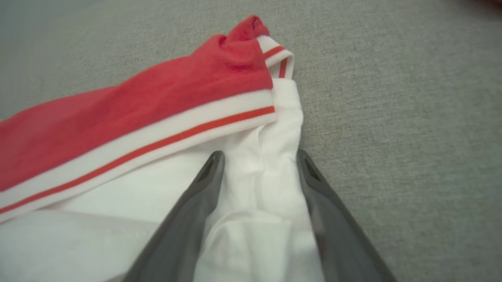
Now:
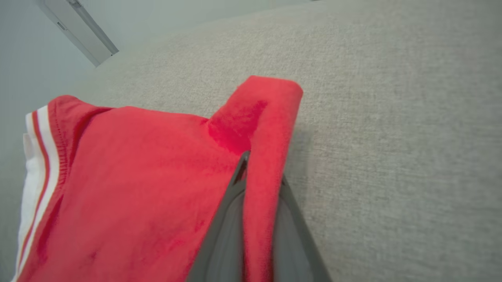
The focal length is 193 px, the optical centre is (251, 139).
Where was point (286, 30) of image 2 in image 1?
[113, 17]
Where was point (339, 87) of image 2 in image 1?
[128, 60]
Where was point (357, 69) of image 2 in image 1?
[145, 43]
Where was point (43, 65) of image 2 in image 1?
out of view
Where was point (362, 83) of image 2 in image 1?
[144, 53]
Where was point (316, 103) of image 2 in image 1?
[109, 77]
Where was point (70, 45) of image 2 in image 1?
out of view
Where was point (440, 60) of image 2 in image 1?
[198, 24]
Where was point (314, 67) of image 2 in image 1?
[118, 47]
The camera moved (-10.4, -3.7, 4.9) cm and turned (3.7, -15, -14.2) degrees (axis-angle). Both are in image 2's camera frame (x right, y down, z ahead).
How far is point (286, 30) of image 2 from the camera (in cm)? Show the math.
Match in image 1: (113, 17)
Lens distortion: too large to triangulate
Estimated depth ≈ 22.2 cm
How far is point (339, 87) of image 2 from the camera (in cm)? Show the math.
Match in image 1: (128, 60)
Lens distortion: small
With the camera's turn undone = (128, 60) rotated by (-3.7, 15, 14.2) degrees = (210, 63)
Parallax in x = 210 - 339 = -129 px
Pixels from centre = 210 - 251 = -41 px
Depth = (focal length · move right - pixels from centre · move ahead) / parallax = (193 · (-10.4) - (-41) · 4.9) / (-129) = (-2007.2 - (-200.9)) / (-129) = -1806.3 / (-129) = 14.0 cm
